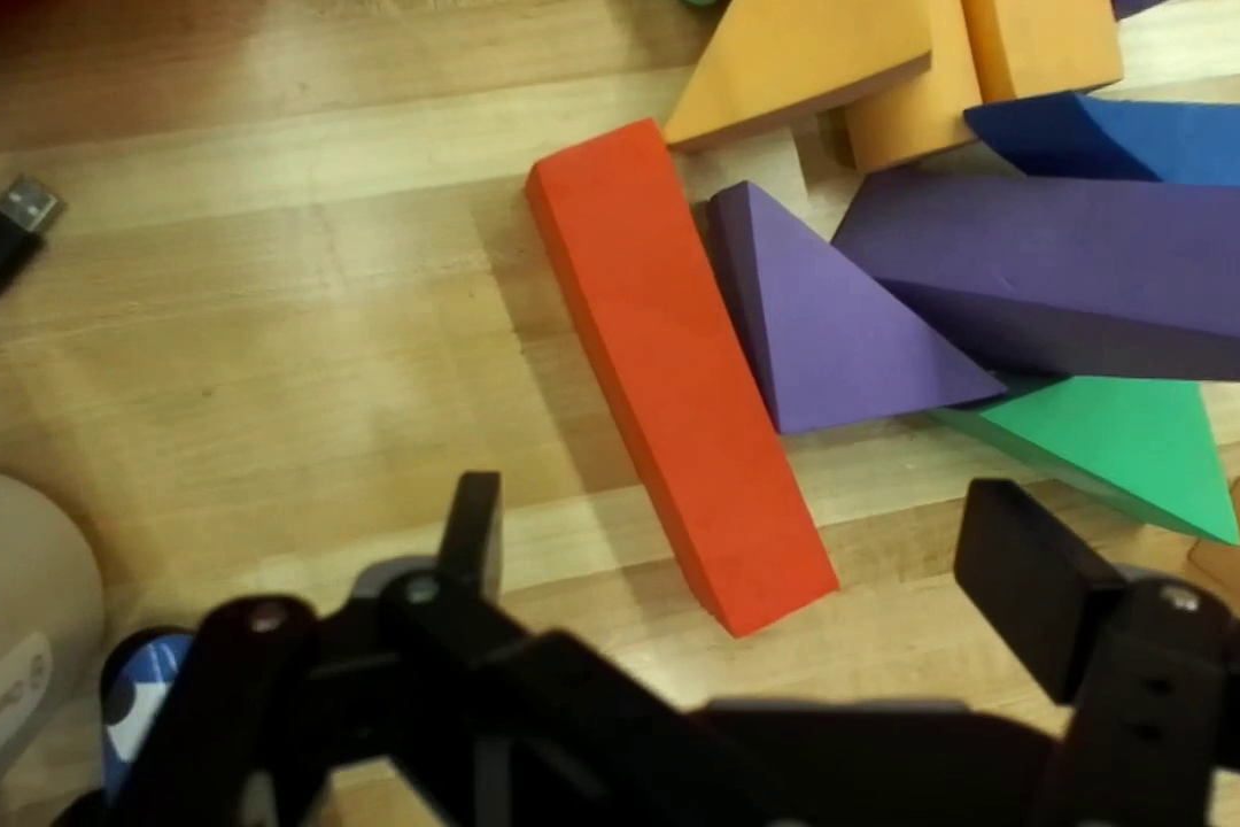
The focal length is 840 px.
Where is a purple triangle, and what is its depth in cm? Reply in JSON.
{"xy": [843, 322], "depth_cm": 24.6}
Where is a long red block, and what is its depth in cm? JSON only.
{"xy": [688, 379], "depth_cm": 24.0}
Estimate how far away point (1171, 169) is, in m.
0.23
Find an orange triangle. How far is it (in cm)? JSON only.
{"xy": [808, 62], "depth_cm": 22.0}
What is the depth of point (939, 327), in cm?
26.4
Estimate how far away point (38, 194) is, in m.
0.24
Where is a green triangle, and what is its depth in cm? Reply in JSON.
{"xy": [1141, 448], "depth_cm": 26.4}
